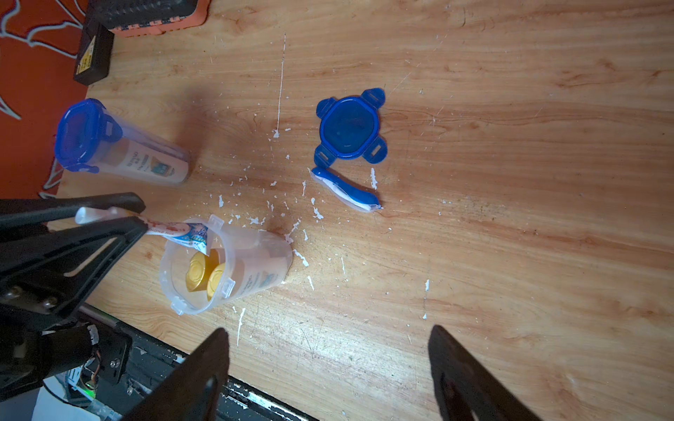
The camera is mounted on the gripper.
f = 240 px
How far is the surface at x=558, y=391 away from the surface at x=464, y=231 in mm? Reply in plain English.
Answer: Around 160mm.
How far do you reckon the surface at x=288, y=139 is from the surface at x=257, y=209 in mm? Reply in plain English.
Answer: My estimate is 114mm.
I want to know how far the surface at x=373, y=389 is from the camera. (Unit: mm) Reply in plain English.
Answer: I'd estimate 278mm.
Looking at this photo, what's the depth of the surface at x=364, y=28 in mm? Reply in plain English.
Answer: Depth: 361mm.
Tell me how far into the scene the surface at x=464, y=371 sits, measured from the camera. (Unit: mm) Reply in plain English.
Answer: Roughly 71mm from the viewpoint.
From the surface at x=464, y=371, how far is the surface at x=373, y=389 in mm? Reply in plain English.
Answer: They're about 260mm apart.
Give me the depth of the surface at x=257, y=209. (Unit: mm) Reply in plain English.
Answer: Roughly 370mm.
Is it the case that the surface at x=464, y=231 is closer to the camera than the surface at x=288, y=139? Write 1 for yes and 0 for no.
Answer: 1
